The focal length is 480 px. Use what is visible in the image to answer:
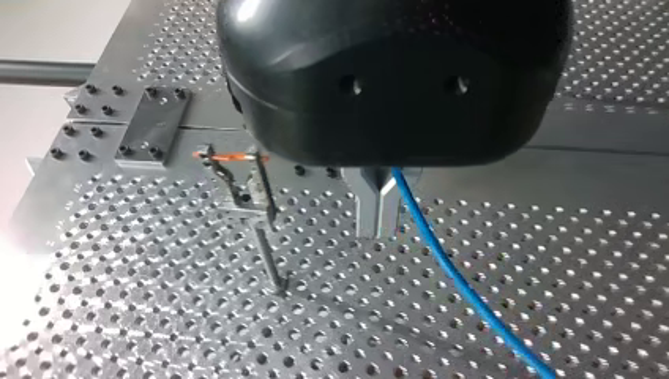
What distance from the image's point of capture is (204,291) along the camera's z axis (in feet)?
1.267

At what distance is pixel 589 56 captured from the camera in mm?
520

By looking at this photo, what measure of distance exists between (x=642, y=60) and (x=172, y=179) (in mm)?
502

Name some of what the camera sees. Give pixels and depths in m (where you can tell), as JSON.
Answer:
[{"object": "clip", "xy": [234, 158]}, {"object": "blue cable", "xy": [458, 277]}, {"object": "thin post", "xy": [264, 245], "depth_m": 0.330}]

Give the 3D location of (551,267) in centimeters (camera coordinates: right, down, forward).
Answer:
(16.9, 5.0, 38.4)

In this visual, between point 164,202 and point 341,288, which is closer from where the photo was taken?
point 341,288

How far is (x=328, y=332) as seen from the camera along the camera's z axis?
363 mm

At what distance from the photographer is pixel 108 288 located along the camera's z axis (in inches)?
15.42

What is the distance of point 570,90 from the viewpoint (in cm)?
49.3

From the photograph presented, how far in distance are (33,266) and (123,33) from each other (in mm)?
305

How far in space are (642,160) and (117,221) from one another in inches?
18.81

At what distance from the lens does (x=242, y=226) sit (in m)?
0.419

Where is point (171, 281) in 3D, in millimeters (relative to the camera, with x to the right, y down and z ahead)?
(-138, 63, 392)

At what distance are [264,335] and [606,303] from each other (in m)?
0.261

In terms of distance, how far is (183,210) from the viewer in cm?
43.1

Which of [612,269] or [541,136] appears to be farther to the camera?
[541,136]

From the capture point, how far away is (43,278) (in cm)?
39.8
